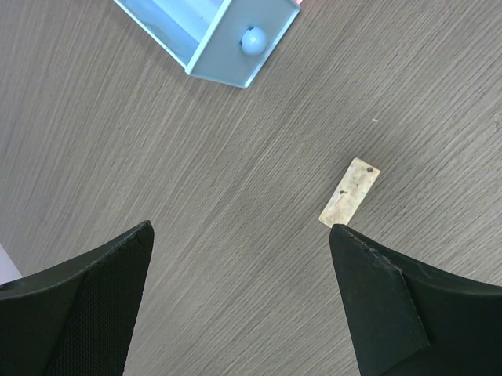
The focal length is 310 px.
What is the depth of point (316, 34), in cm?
22.9
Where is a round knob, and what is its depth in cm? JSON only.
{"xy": [253, 42], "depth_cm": 20.7}
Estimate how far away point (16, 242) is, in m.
0.451
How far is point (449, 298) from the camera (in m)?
0.064
